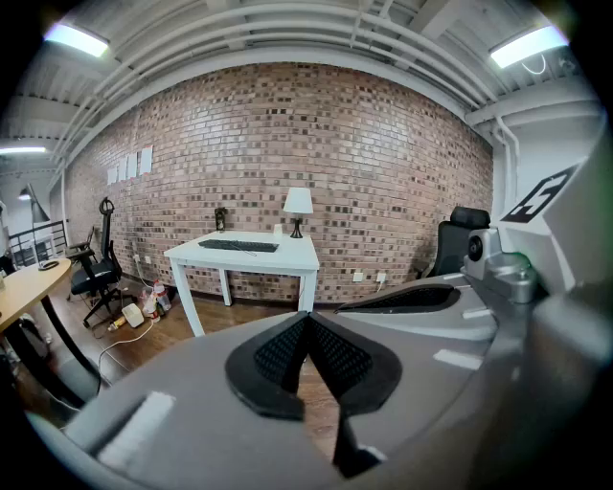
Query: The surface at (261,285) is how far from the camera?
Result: 132.4 cm
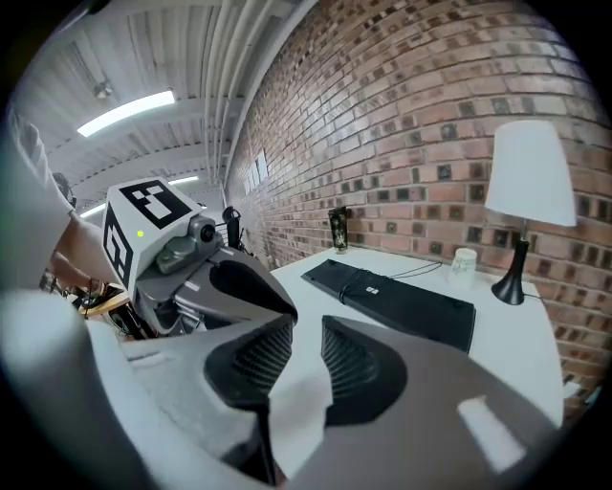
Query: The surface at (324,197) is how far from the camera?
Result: 78.4 cm
